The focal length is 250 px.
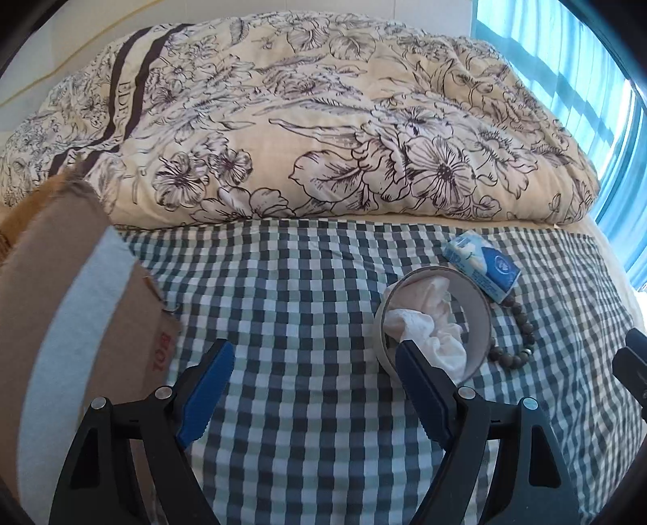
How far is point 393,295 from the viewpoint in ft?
0.489

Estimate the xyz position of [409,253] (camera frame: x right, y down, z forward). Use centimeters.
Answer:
(9.0, -2.2, 22.2)

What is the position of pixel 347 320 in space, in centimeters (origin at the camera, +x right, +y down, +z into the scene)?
(2.5, 3.3, 18.5)

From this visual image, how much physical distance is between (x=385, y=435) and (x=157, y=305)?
0.572ft

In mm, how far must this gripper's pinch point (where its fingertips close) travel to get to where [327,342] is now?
49

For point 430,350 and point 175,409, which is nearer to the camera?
point 175,409

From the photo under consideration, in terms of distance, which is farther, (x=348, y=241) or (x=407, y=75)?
(x=407, y=75)

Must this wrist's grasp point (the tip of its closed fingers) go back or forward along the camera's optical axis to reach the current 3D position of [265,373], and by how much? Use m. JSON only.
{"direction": "forward", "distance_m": 0.034}

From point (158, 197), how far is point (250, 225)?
0.360ft

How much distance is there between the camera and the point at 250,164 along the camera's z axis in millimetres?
218

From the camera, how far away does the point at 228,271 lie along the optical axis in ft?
0.710

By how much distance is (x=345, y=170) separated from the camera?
219 mm

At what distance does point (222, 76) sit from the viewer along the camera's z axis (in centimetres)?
33.5

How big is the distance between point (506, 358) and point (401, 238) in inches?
5.96

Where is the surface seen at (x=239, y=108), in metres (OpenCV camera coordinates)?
(-0.101, -0.229, 0.270)

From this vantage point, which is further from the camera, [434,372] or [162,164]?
[162,164]

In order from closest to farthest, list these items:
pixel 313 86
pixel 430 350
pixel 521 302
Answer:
1. pixel 430 350
2. pixel 521 302
3. pixel 313 86

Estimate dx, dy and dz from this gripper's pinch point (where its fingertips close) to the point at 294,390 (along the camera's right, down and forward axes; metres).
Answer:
(-0.013, 0.042, 0.026)

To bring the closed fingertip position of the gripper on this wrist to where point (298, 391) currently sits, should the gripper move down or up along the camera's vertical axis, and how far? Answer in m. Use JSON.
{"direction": "down", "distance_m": 0.043}

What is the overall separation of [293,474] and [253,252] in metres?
0.186

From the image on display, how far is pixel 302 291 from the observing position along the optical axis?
202mm

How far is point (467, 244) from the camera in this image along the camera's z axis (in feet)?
0.653

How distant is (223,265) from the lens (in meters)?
0.221

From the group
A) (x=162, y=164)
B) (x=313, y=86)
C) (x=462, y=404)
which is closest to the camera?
(x=462, y=404)

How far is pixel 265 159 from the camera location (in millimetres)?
218

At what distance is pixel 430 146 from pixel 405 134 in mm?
29

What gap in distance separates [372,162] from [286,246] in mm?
115
